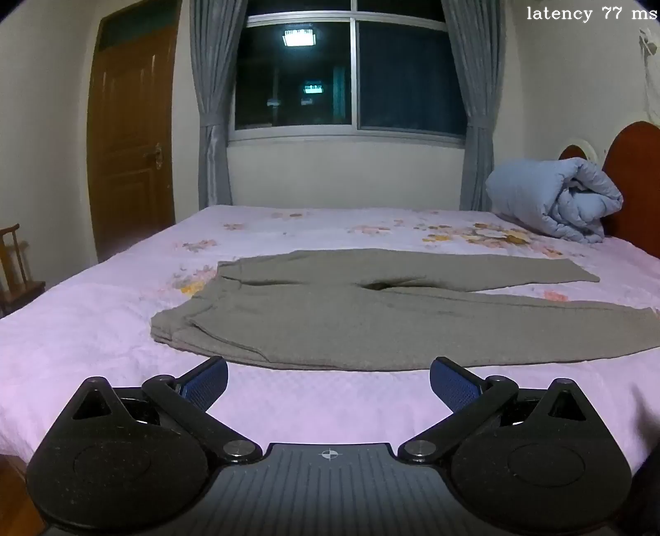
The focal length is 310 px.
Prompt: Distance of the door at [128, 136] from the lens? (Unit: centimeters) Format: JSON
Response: {"estimate_cm": 165.6}

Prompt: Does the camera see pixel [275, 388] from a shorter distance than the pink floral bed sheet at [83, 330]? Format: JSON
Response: {"estimate": true}

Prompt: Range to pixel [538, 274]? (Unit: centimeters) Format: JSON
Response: {"estimate_cm": 55.9}

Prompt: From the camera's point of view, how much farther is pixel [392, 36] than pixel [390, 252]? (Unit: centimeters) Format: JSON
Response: {"estimate_cm": 90.0}

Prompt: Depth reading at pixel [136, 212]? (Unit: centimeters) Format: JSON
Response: {"estimate_cm": 186.1}

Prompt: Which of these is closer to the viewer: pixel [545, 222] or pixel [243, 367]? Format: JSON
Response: {"estimate": "pixel [243, 367]"}

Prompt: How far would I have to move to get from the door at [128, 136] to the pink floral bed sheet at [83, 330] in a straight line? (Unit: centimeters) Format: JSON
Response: {"estimate_cm": 203.1}

